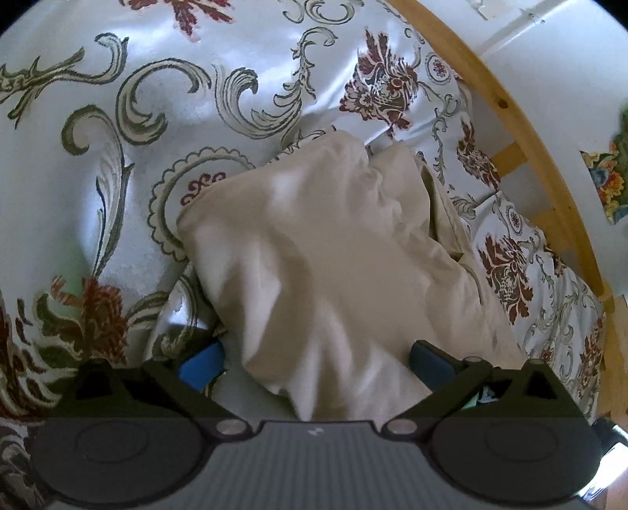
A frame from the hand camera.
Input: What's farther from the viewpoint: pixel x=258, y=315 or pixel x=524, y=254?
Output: pixel x=524, y=254
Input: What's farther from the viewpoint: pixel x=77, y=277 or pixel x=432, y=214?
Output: pixel x=432, y=214
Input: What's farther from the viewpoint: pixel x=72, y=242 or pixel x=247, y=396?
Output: pixel x=247, y=396
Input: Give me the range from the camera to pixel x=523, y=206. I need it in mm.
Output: 540 millimetres
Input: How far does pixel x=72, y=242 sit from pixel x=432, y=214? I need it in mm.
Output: 314 millimetres
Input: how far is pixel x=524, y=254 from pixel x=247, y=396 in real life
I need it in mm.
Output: 529 millimetres
